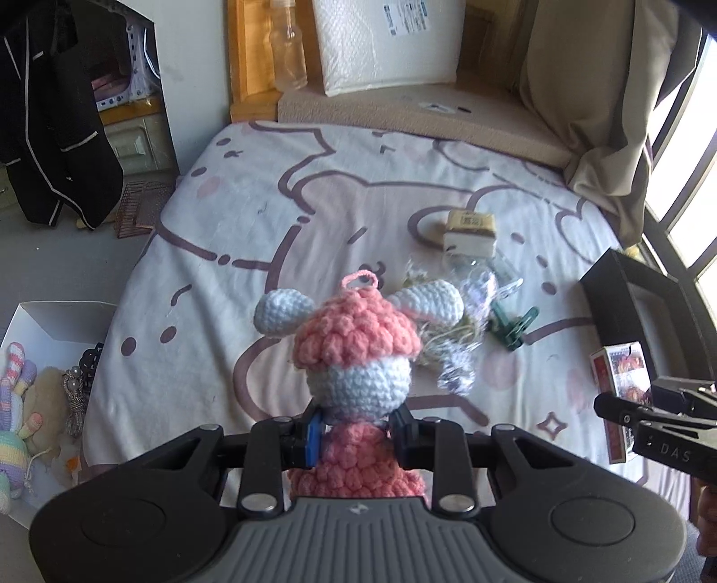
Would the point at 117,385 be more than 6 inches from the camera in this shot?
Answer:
yes
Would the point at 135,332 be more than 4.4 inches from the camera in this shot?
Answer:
yes
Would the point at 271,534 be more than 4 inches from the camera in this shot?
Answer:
no
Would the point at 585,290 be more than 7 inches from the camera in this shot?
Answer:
yes
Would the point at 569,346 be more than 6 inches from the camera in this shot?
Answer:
yes
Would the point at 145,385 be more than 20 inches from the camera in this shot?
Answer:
no
